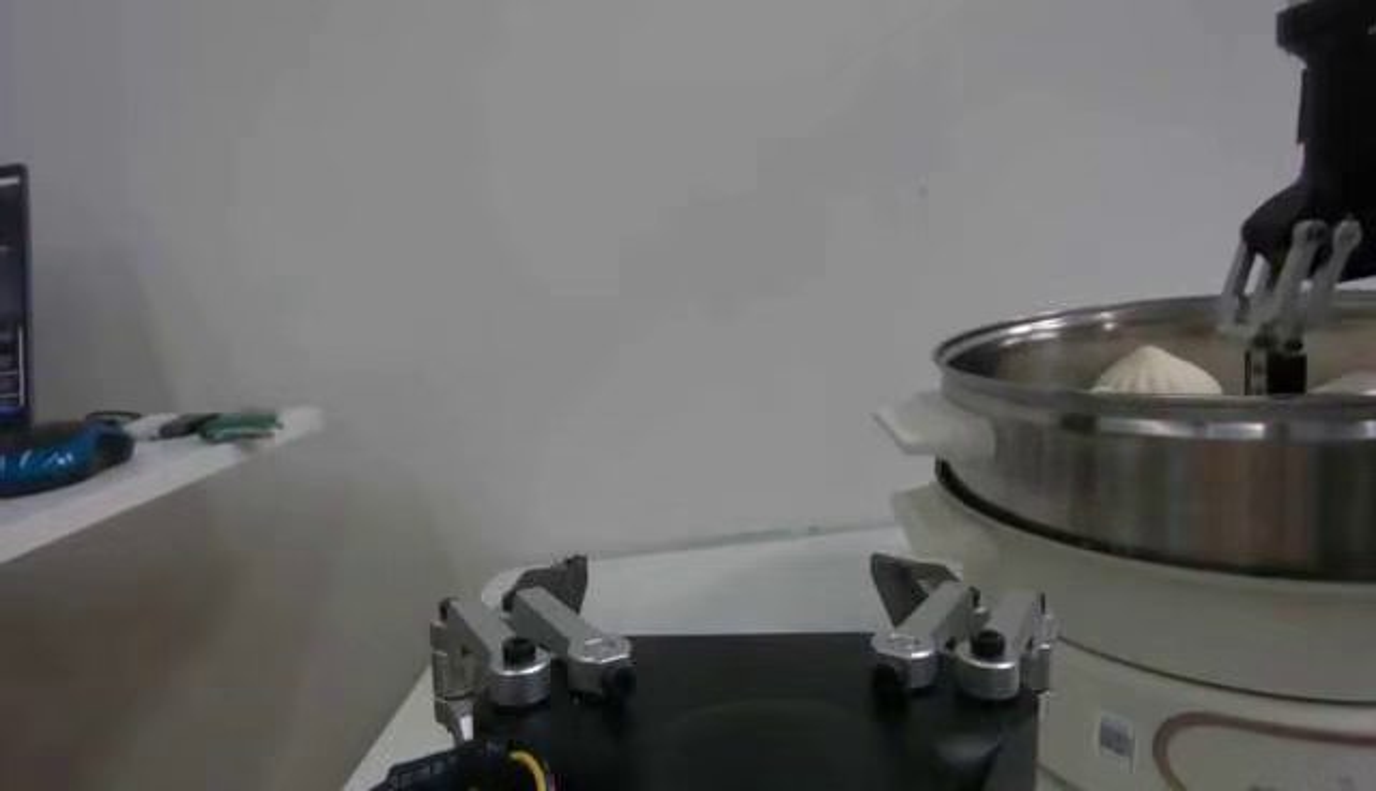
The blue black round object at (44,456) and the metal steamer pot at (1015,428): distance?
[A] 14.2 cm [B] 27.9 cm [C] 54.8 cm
[C]

